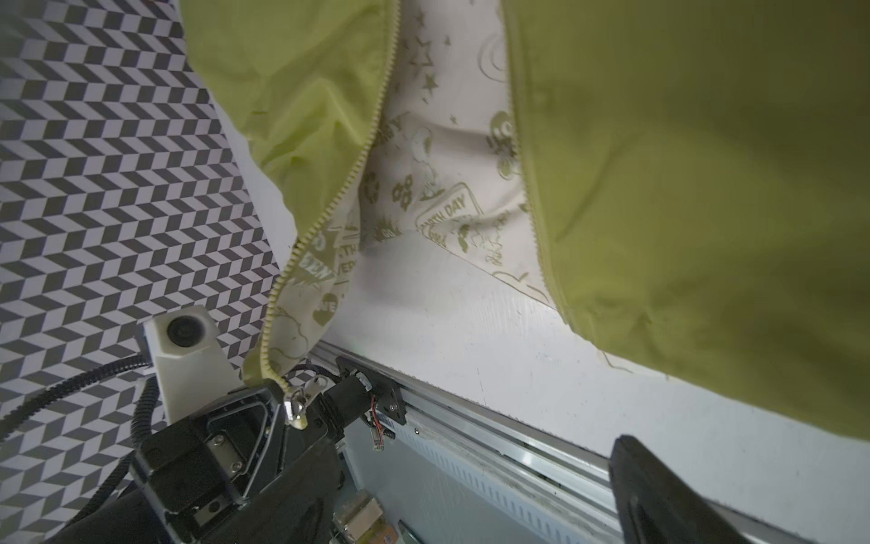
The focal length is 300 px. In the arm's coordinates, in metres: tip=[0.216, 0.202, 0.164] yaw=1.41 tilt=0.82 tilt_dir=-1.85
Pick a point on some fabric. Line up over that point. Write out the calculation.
Fabric: pixel (693, 112)
Going straight down, the gripper lands at: (603, 323)
Offset right in the picture ≈ 0.018 m
Offset up in the picture ≈ 0.096 m
Picture right, in the arm's axes = (cos(yaw), sin(yaw)) = (cos(1.41), sin(1.41)) = (0.160, 0.987)
Picture up, in the arm's axes = (-sin(yaw), cos(yaw)) = (-0.987, 0.160)
Move = offset right * picture right + offset up * picture up = 0.018 * (0.160, 0.987) + 0.096 * (-0.987, 0.160) = (-0.092, 0.033) m
Goal = tip + move = (0.216, 0.202) + (-0.092, 0.033) = (0.124, 0.235) m
Length of the move = sqrt((-0.092)^2 + 0.033^2) = 0.098 m
Lined up before the move (within 0.02 m)? 0.098 >= 0.02, so no
